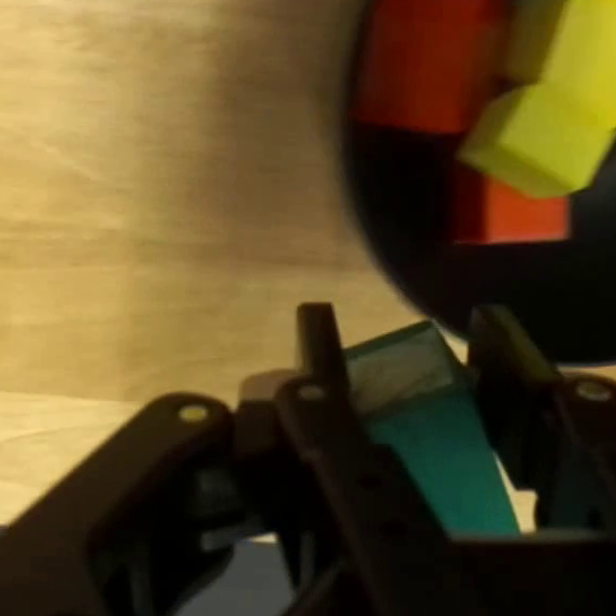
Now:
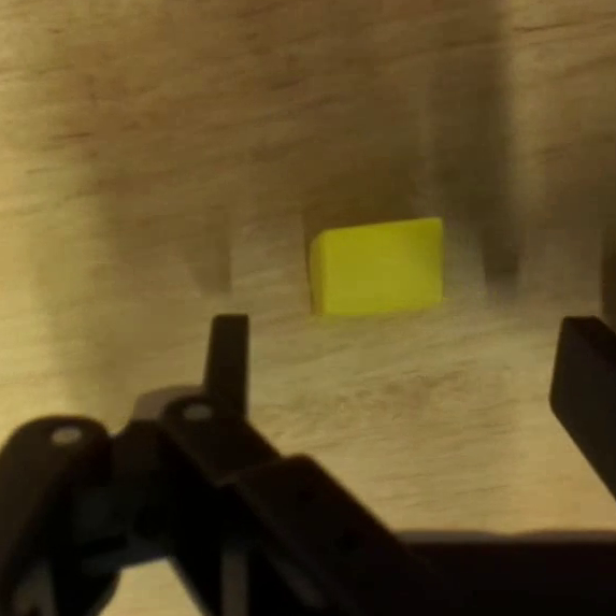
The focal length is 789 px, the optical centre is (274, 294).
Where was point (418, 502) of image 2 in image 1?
[153, 153]
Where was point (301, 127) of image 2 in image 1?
out of view
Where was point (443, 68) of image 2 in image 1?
out of view
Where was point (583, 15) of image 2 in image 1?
out of view
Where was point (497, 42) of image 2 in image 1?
out of view
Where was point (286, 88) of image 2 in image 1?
out of view
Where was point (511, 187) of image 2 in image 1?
out of view
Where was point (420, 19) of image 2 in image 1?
out of view
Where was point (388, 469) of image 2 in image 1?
[135, 111]
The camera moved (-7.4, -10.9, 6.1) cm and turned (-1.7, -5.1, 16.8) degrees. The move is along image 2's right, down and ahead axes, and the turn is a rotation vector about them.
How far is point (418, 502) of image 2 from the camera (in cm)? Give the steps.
Match in image 1: (153, 153)
Lens distortion: small
Without the rotation = (153, 153) rotated by (1.7, 5.1, -16.8) degrees = (184, 161)
Shift in y = 161 - 502 = -341 px
Pixels from centre = 161 - 294 = -133 px
Depth = (focal length * move down - pixels from centre * move ahead) / shift = (789 * (-10.9) - (-133) * 6.1) / (-341) = (-8600.1 - (-811.3)) / (-341) = -7788.8 / (-341) = 22.8 cm
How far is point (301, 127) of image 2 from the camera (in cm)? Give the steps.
Match in image 1: out of view, so can't triangulate
Estimated depth ~ 17.6 cm
